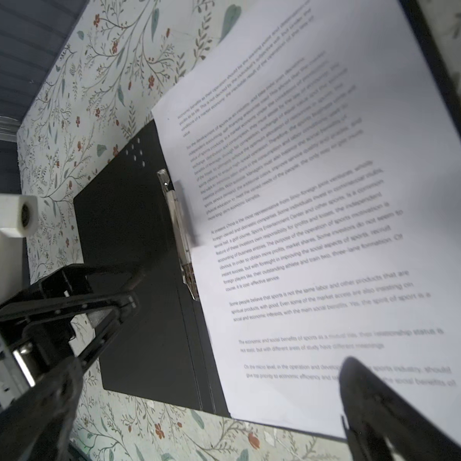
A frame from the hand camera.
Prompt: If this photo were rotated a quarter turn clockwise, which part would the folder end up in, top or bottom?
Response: top

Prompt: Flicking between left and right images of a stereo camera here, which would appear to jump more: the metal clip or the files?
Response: the files

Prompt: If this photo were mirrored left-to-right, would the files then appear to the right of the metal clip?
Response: no

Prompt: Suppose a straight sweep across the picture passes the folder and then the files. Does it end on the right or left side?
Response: right

